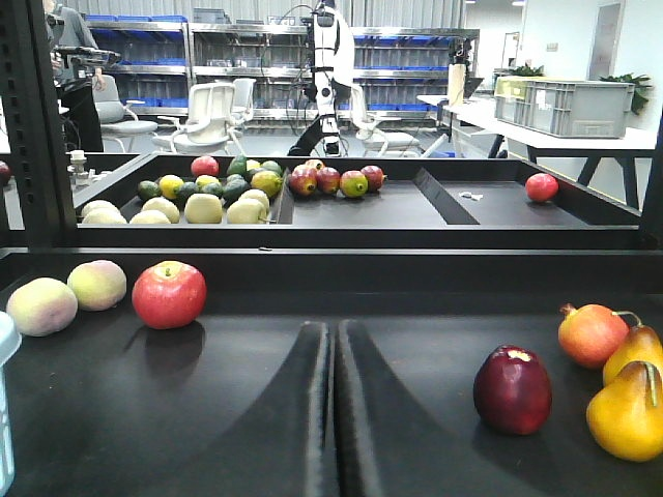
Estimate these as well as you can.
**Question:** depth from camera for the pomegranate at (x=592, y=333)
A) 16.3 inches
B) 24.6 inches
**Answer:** B)

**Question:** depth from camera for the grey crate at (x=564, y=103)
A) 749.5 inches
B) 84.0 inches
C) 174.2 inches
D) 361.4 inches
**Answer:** B)

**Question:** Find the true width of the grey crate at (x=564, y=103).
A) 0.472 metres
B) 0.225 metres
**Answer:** B)

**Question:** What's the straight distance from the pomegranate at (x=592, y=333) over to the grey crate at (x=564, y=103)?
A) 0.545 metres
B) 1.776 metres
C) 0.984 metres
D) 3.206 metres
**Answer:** B)

